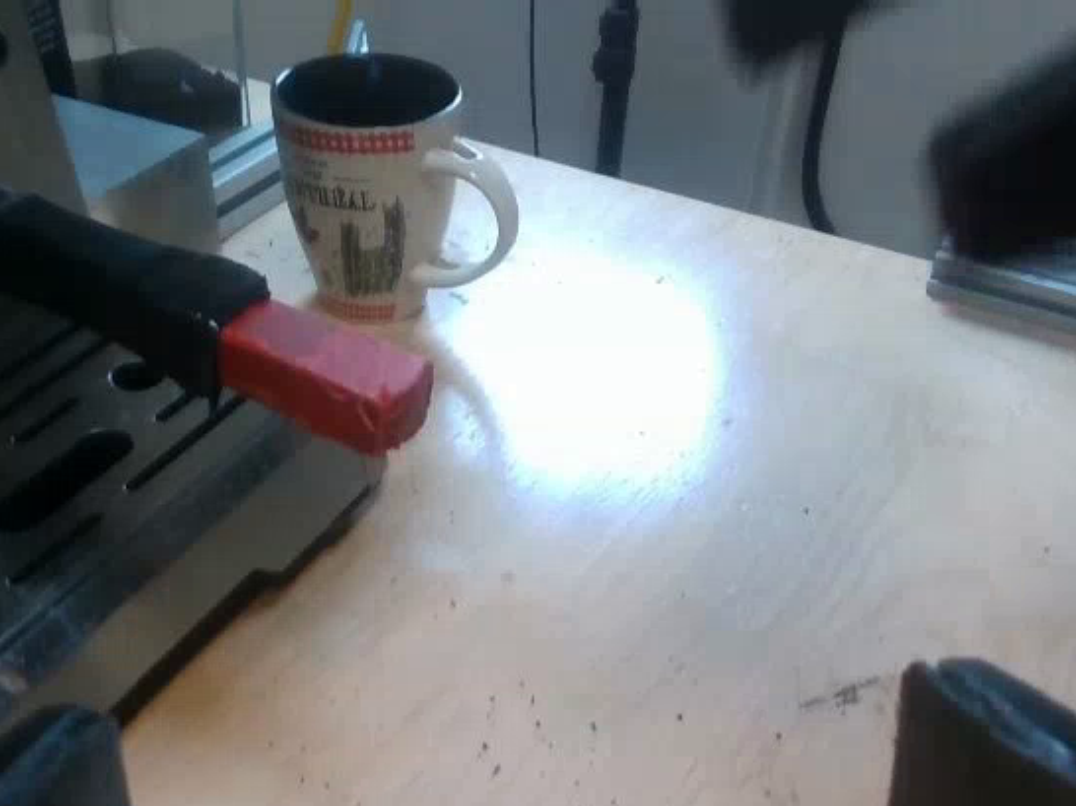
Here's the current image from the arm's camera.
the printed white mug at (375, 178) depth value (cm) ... 49.7
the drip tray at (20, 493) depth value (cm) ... 37.5
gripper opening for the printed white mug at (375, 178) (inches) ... 3.5
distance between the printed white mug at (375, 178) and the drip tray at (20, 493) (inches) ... 8.1
